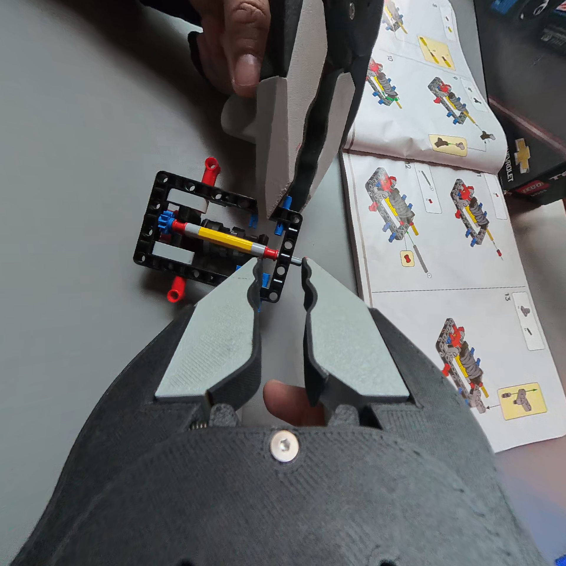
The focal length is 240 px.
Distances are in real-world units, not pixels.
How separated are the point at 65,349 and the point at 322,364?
14.9 cm

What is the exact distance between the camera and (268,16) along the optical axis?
0.12m

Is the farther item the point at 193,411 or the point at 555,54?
the point at 555,54

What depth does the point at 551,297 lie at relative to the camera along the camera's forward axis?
0.827ft

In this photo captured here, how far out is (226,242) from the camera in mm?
135

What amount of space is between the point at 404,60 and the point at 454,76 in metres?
0.07

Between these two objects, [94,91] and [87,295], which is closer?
[87,295]

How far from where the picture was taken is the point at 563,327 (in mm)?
248

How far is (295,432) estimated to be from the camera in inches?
2.06

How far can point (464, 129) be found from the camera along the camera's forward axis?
0.24 meters

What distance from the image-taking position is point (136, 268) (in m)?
0.15

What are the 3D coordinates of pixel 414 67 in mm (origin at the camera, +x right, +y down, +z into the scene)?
(144, -236, 260)

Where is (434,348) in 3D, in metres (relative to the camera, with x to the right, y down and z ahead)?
(0.125, 0.054, 0.196)

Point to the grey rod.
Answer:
(296,261)

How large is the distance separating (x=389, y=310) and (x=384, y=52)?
0.902 ft

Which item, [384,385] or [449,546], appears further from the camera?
[384,385]

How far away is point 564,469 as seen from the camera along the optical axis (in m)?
0.21

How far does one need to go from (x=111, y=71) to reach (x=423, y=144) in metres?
0.27
